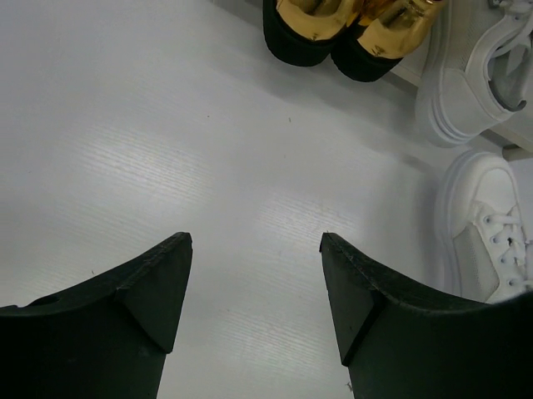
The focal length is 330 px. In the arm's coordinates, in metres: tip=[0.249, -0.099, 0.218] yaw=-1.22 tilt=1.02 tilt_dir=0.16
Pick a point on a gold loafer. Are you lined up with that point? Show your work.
Gold loafer: at (302, 29)
Going straight down, the gripper lands at: (206, 238)
Offset right in the picture ≈ 0.061 m
Offset up in the picture ≈ 0.169 m
Picture right, in the arm's axes = (cos(yaw), sin(yaw)) = (cos(-1.22), sin(-1.22)) = (0.344, -0.939)
Picture up, in the arm's axes = (-sin(yaw), cos(yaw)) = (0.939, 0.344)
Move = offset right × picture right + offset up × picture up = 0.061 × (0.344, -0.939) + 0.169 × (0.939, 0.344) = (0.180, 0.001) m
Target = tip + move = (0.249, -0.099) + (0.180, 0.001) = (0.429, -0.098) m
Length of the move = √(0.180² + 0.001²) = 0.180 m
Lined up (within 0.02 m)? 0.180 ≥ 0.02, so no
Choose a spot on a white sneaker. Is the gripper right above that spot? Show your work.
White sneaker: at (478, 68)
Going straight down, the gripper lands at: (206, 238)
Offset right in the picture ≈ 0.222 m
Offset up in the picture ≈ 0.151 m
Picture right, in the arm's axes = (cos(yaw), sin(yaw)) = (cos(-1.22), sin(-1.22)) = (0.344, -0.939)
Picture up, in the arm's axes = (-sin(yaw), cos(yaw)) = (0.939, 0.344)
Move = offset right × picture right + offset up × picture up = 0.222 × (0.344, -0.939) + 0.151 × (0.939, 0.344) = (0.218, -0.157) m
Target = tip + move = (0.249, -0.099) + (0.218, -0.157) = (0.467, -0.256) m
Length of the move = √(0.218² + (-0.157)²) = 0.269 m
Lined up (within 0.02 m)? 0.269 ≥ 0.02, so no
